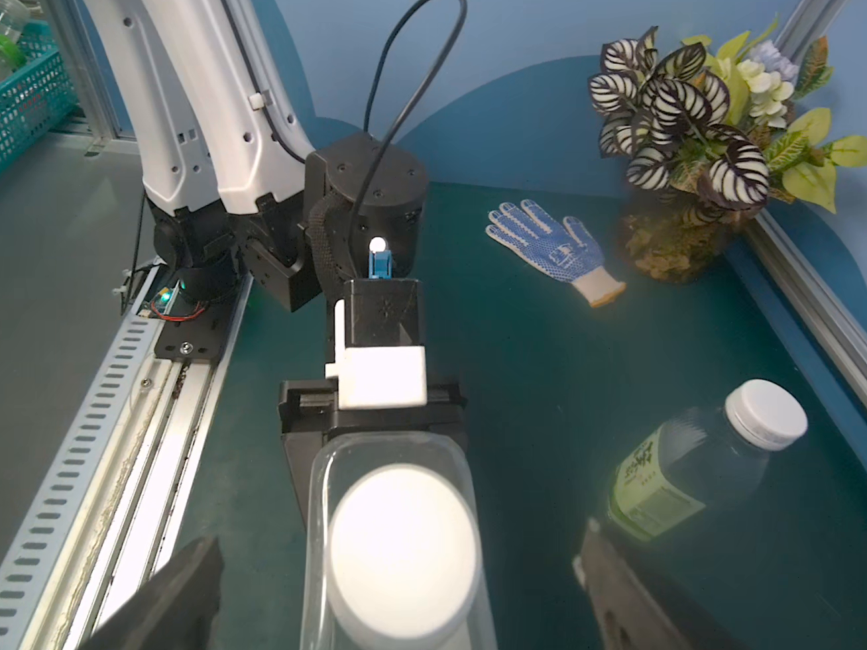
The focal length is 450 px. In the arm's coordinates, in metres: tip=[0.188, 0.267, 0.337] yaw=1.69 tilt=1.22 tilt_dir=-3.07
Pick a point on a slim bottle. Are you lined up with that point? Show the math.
Slim bottle: at (698, 466)
Where the gripper would land if lowered vertically: (411, 586)
Offset right in the picture: about 0.240 m
Offset up in the picture: about 0.119 m
Picture right, in the arm's axes = (cos(yaw), sin(yaw)) = (cos(1.69), sin(1.69)) = (-0.119, 0.993)
Picture up, in the arm's axes = (-sin(yaw), cos(yaw)) = (-0.993, -0.119)
Move = offset right * picture right + offset up * picture up = 0.240 * (-0.119, 0.993) + 0.119 * (-0.993, -0.119) = (-0.147, 0.224) m
Goal = tip + move = (0.188, 0.267) + (-0.147, 0.224) = (0.041, 0.491) m
Distance to move = sqrt((-0.147)^2 + 0.224^2) = 0.268 m
Lined up (within 0.02 m)? 0.268 >= 0.02, so no
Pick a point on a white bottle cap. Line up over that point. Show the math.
White bottle cap: at (764, 411)
Where the gripper would land if lowered vertically: (411, 586)
Offset right in the picture: about 0.255 m
Offset up in the picture: about 0.131 m
Picture right, in the arm's axes = (cos(yaw), sin(yaw)) = (cos(1.69), sin(1.69)) = (-0.119, 0.993)
Picture up, in the arm's axes = (-sin(yaw), cos(yaw)) = (-0.993, -0.119)
Move = offset right * picture right + offset up * picture up = 0.255 * (-0.119, 0.993) + 0.131 * (-0.993, -0.119) = (-0.160, 0.238) m
Goal = tip + move = (0.188, 0.267) + (-0.160, 0.238) = (0.028, 0.505) m
Distance to move = sqrt((-0.160)^2 + 0.238^2) = 0.287 m
Lined up to begin with (within 0.02 m)? 0.287 >= 0.02, so no
